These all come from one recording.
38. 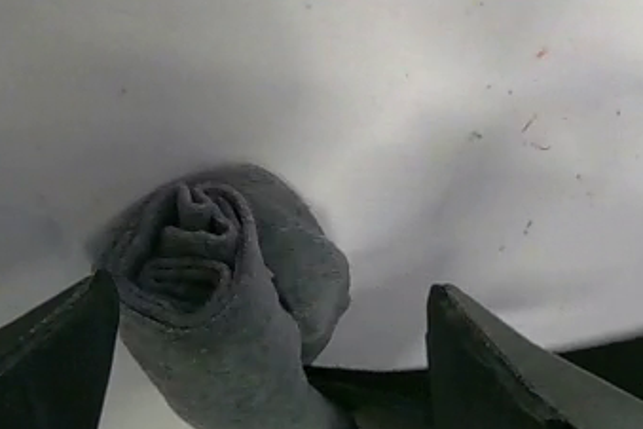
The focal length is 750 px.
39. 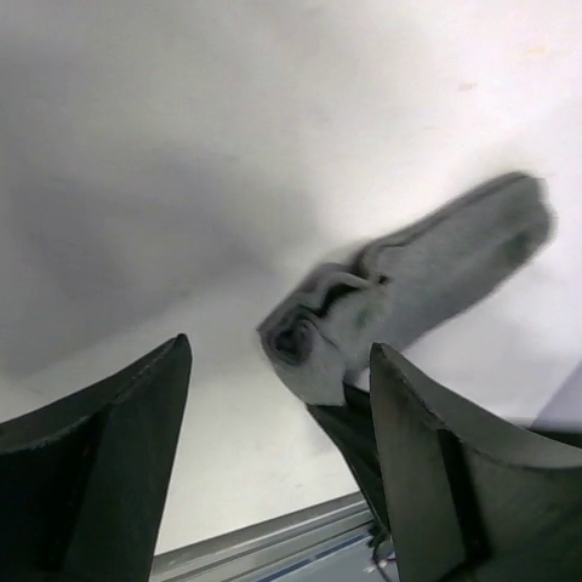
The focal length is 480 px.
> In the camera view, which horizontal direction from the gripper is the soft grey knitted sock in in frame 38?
left
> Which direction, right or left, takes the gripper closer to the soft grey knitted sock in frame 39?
right
